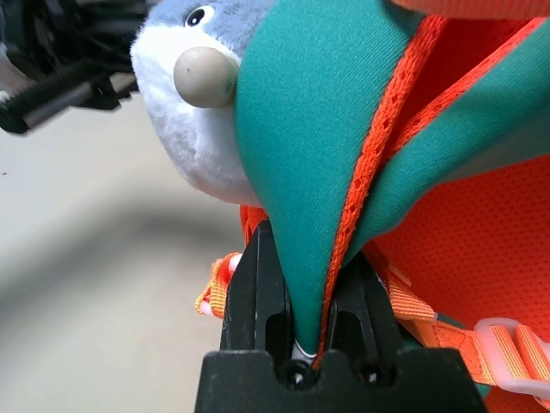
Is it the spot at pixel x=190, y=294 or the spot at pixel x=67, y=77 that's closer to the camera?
The spot at pixel x=67, y=77.
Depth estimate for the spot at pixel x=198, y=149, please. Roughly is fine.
11 cm.
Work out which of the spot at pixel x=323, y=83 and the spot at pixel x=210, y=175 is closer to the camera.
The spot at pixel x=323, y=83.
